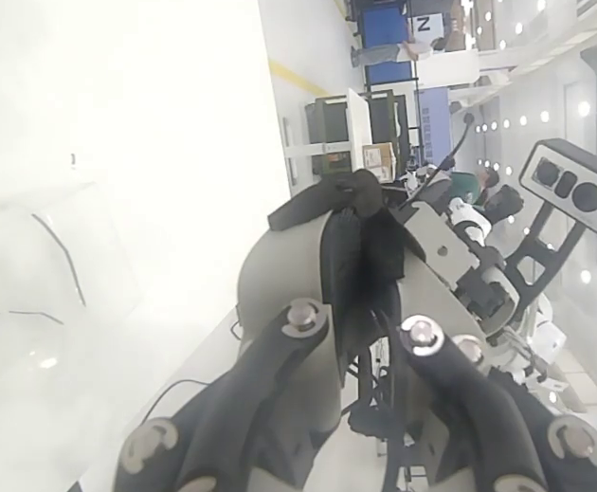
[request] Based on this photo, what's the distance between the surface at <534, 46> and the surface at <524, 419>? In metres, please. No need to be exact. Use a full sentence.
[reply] The distance from the surface at <534, 46> to the surface at <524, 419> is 7.2m.
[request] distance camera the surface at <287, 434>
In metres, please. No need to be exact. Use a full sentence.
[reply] The z-distance from the camera to the surface at <287, 434> is 0.1m.
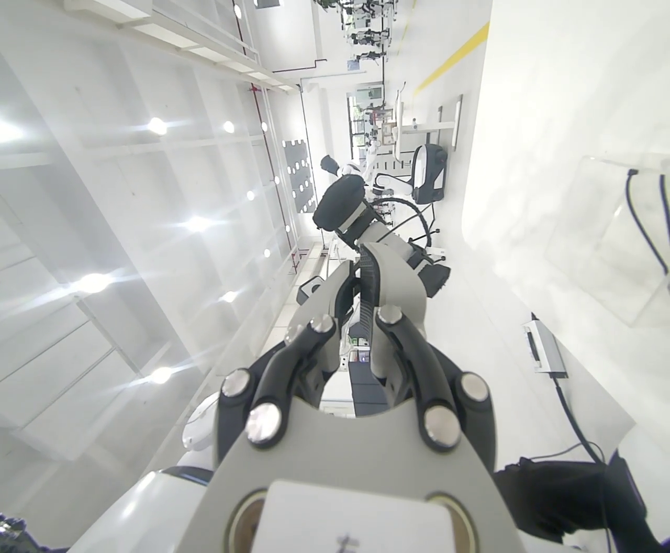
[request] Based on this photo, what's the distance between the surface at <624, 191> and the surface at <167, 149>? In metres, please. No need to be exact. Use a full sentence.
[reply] The distance from the surface at <624, 191> to the surface at <167, 149> is 5.5m.
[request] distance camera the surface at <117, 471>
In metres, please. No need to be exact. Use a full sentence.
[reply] The z-distance from the camera to the surface at <117, 471> is 3.3m.
